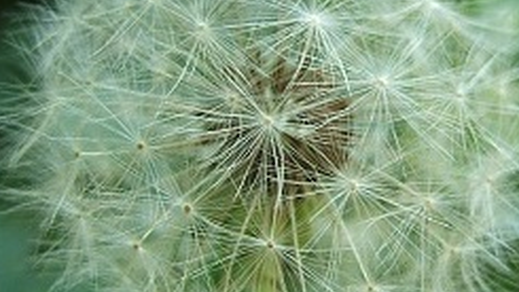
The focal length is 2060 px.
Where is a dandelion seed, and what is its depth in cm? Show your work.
Position in the image: (274, 140)
Endpoints: (45, 5), (503, 280)
Span in the image = √((503 - 45)² + (280 - 5)²) = 534 px
Physical span ≈ 4.8 cm
Depth = focal length × physical span / span in the image = 2060 × 4.8 / 534 = 18.5 cm
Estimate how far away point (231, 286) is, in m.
0.181
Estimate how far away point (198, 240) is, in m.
0.181
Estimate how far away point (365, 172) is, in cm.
18.3
